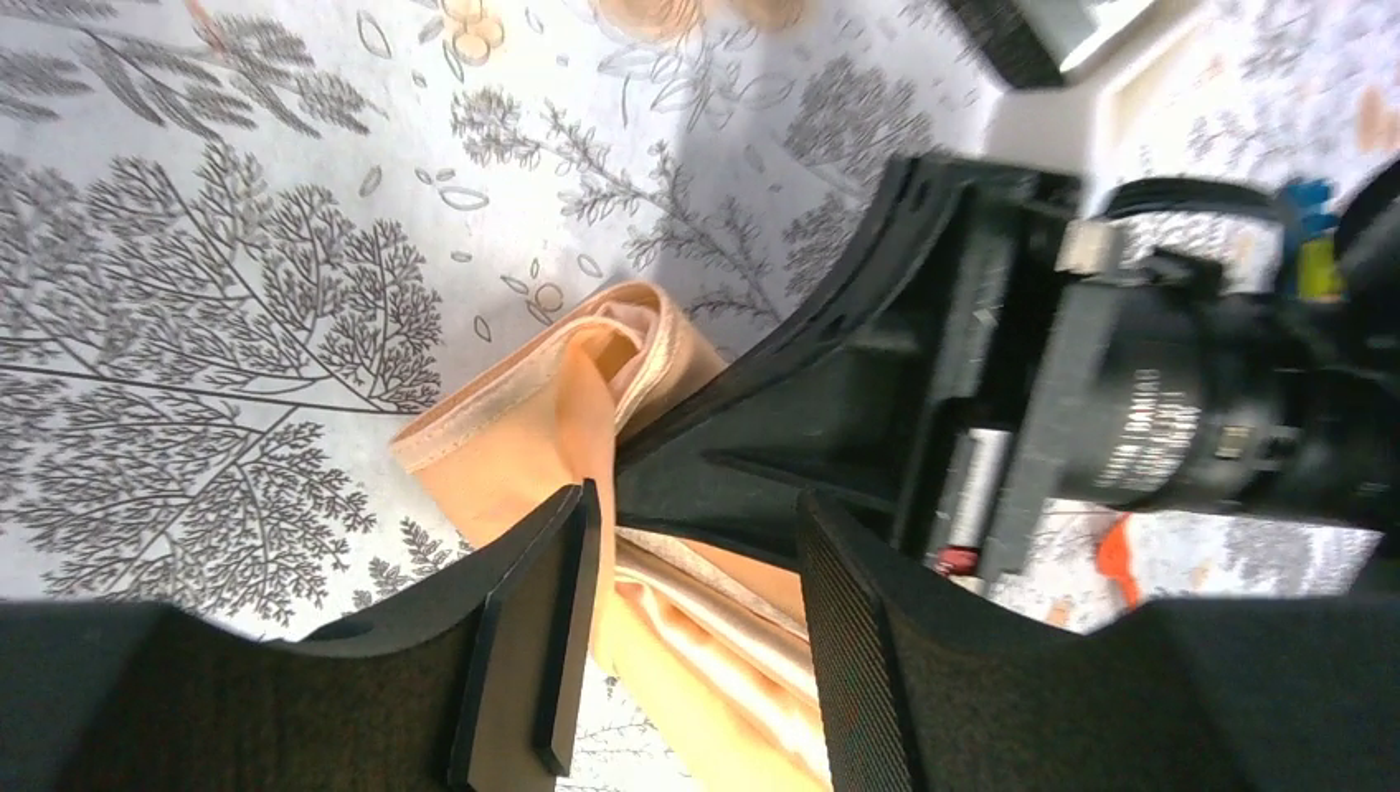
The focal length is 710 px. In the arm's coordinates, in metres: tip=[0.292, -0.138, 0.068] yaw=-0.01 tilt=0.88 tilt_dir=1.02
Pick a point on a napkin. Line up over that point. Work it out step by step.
Napkin: at (530, 421)
Spot straight below the gripper: (584, 443)
Offset right in the picture ≈ -0.021 m
Offset up in the picture ≈ 0.011 m
Picture right, in the arm's axes = (cos(yaw), sin(yaw)) = (cos(-0.01), sin(-0.01)) = (1.000, -0.010)
Picture up, in the arm's axes = (-sin(yaw), cos(yaw)) = (0.010, 1.000)
Move = offset right × picture right + offset up × picture up = -0.021 × (1.000, -0.010) + 0.011 × (0.010, 1.000) = (-0.021, 0.011) m
Goal = tip + move = (0.292, -0.138) + (-0.021, 0.011) = (0.271, -0.127) m
Distance to move = √((-0.021)² + 0.011²) = 0.024 m
Lined up before the move (within 0.02 m)? 0.024 ≥ 0.02, so no
